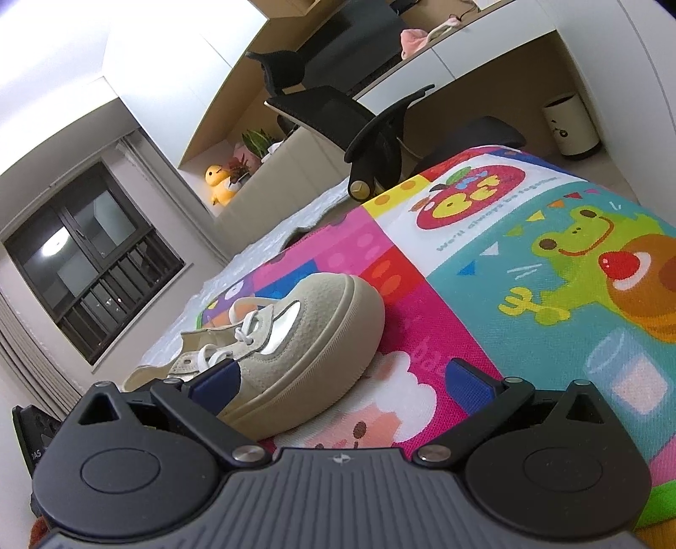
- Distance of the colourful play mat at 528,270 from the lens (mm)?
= 166
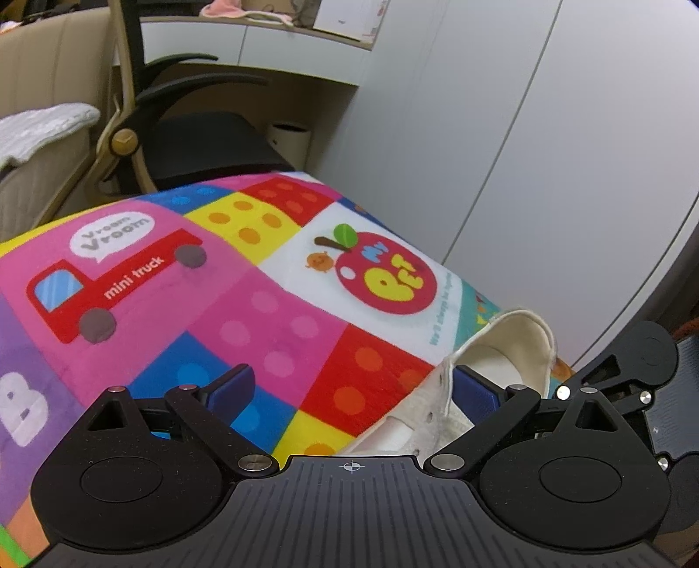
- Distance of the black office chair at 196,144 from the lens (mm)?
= 714
